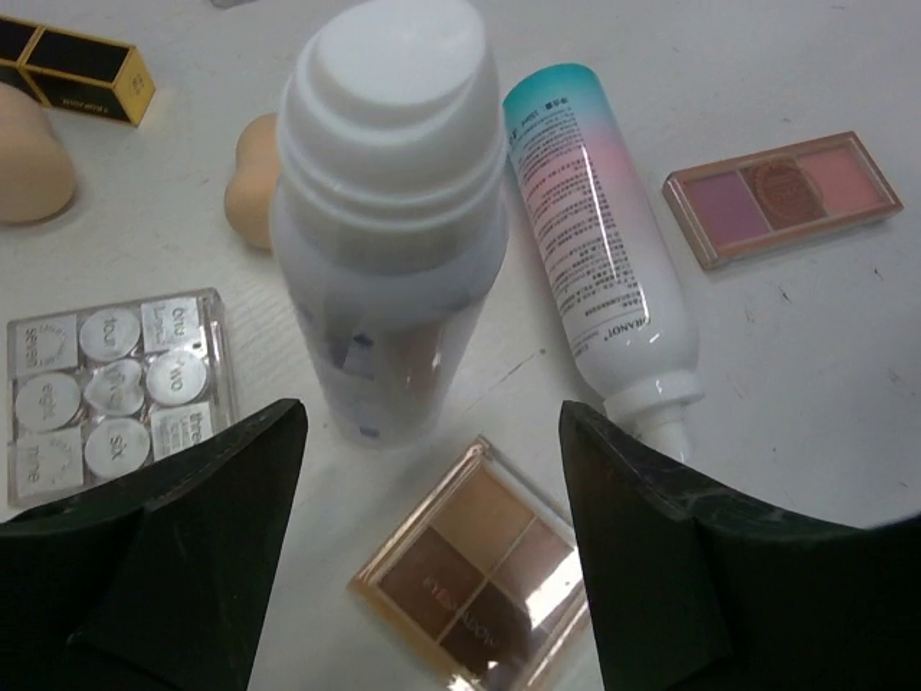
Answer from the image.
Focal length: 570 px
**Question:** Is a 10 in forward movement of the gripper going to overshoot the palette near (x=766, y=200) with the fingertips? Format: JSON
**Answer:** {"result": true}

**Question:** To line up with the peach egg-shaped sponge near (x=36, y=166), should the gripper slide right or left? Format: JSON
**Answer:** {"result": "left"}

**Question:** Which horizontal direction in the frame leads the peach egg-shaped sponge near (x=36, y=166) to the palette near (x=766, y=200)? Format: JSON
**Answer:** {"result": "right"}

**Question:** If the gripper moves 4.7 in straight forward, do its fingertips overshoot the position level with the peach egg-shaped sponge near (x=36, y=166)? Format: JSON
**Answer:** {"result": true}

